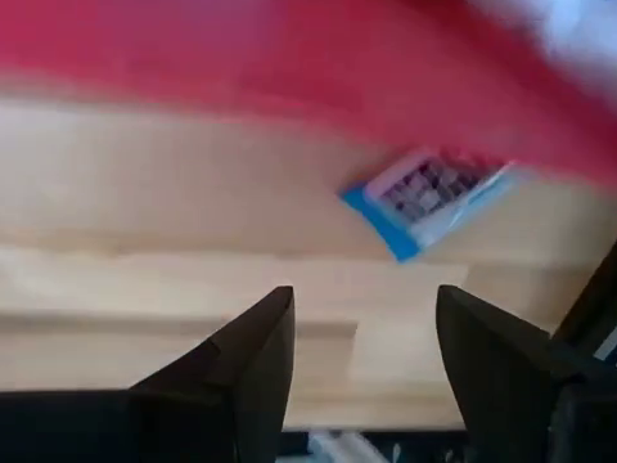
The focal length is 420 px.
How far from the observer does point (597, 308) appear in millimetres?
159

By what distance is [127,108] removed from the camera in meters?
0.118

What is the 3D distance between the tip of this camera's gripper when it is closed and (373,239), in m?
0.043

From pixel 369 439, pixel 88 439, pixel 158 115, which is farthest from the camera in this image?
pixel 369 439

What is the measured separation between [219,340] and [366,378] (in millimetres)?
151

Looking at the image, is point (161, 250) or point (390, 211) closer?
point (390, 211)

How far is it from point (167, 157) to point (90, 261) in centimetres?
5.8

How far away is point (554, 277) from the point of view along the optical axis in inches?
6.25

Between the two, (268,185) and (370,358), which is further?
(370,358)

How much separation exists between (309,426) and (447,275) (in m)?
0.135

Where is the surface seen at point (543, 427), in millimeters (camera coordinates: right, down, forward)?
(35, 29, 60)

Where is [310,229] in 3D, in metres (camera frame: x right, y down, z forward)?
(0.001, -0.001, 0.146)

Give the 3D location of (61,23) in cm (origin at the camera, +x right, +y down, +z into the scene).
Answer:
(-6.0, -5.1, 10.4)

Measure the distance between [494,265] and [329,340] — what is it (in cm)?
7.8

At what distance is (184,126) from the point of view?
12.1 cm

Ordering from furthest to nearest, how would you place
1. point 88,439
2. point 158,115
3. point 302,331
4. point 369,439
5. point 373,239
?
point 369,439 > point 302,331 > point 373,239 > point 158,115 > point 88,439

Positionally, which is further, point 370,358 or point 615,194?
point 370,358

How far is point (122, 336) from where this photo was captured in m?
0.186

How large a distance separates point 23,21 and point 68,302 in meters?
0.108

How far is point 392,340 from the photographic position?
0.187 m

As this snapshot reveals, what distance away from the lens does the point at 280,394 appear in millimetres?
88

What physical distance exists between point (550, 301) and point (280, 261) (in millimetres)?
113

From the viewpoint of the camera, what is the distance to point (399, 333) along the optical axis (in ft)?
0.605

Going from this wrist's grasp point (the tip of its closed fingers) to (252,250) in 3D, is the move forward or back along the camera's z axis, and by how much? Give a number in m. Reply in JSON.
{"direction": "forward", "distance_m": 0.044}

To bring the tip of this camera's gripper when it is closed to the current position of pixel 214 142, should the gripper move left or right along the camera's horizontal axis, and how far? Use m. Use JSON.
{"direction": "left", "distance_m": 0.044}

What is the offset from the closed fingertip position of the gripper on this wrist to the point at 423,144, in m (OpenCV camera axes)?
(0.017, -0.044, 0.013)

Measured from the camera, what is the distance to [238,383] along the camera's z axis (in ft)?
0.202
